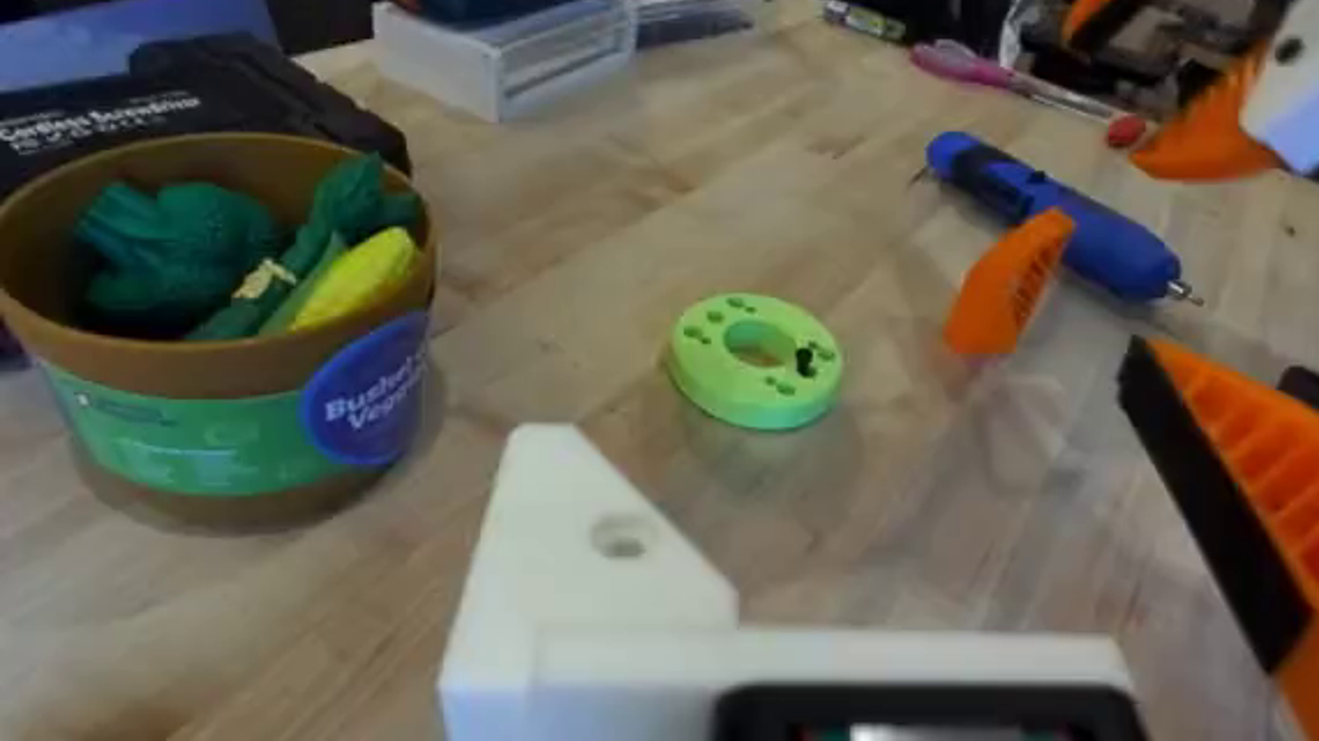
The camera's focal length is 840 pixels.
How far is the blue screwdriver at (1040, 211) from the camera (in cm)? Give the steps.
Actual size: about 22.1 cm
Edges: (929, 149), (1201, 301)
Apparent size = sqrt((1201 - 929)^2 + (301 - 149)^2) = 312 px
Distance from the camera = focal length * actual size / apparent size = 840 * 22.1 / 312 = 59.5 cm
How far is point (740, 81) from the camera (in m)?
0.746
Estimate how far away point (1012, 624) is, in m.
0.343
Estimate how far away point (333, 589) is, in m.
0.300
